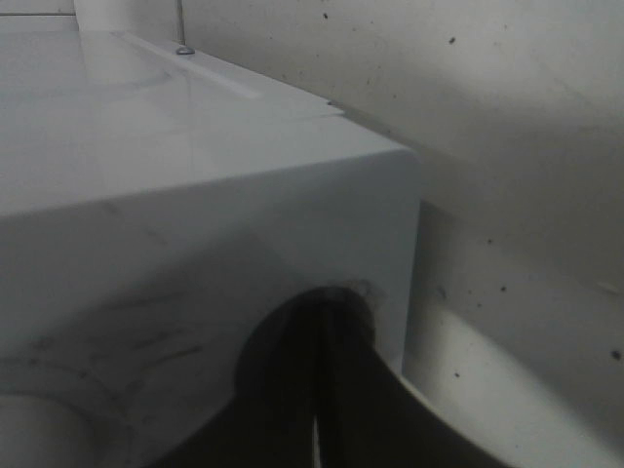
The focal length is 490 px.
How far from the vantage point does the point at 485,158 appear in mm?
114

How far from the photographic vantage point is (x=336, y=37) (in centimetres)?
16.0

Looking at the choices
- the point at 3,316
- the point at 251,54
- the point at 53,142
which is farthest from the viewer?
the point at 251,54

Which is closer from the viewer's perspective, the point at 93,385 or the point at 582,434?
the point at 93,385

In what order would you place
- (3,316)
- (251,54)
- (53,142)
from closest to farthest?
1. (3,316)
2. (53,142)
3. (251,54)

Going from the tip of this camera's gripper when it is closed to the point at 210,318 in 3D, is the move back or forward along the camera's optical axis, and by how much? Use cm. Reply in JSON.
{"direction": "back", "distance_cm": 2.9}

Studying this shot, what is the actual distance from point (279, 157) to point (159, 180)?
0.078 feet

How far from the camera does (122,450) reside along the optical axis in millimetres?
93

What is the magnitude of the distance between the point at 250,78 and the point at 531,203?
108 mm

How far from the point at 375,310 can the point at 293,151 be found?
1.69 inches

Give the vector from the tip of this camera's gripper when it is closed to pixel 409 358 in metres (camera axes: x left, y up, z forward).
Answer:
(-0.031, -0.014, 0.036)

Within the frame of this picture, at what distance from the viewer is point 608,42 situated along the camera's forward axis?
0.278 feet

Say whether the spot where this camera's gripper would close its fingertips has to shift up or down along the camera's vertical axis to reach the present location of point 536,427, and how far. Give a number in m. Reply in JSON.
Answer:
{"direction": "down", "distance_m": 0.018}

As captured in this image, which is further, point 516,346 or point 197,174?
point 516,346

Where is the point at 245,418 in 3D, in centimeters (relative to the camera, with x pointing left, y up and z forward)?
(1.0, -2.9, 7.1)

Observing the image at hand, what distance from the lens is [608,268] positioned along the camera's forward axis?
92mm

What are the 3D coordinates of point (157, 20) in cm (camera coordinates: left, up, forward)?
(11.3, 14.2, 35.9)

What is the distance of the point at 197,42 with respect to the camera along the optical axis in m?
0.295

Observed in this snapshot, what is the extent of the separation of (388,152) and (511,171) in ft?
0.095

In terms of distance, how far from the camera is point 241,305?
0.094 m

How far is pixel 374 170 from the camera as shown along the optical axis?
0.328 ft

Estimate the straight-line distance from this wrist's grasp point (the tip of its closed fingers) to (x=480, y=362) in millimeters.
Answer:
45

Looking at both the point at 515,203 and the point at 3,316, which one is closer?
the point at 3,316

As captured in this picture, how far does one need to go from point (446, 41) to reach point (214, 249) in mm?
75

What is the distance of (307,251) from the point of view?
0.321ft

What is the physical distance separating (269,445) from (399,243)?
58 mm

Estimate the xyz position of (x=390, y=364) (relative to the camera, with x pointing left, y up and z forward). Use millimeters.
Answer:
(-20, -38, 125)
